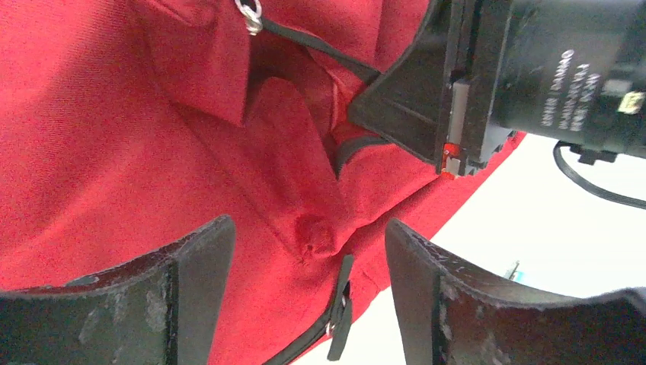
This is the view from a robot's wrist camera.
Operator: Which vertical line of a 3x3 composition grid lies closer to the bag at (176, 125): left or right?
Robot: left
Operator: Is the bag at (176, 125) neither left of the centre nor in the exact middle of the photo?
Robot: no
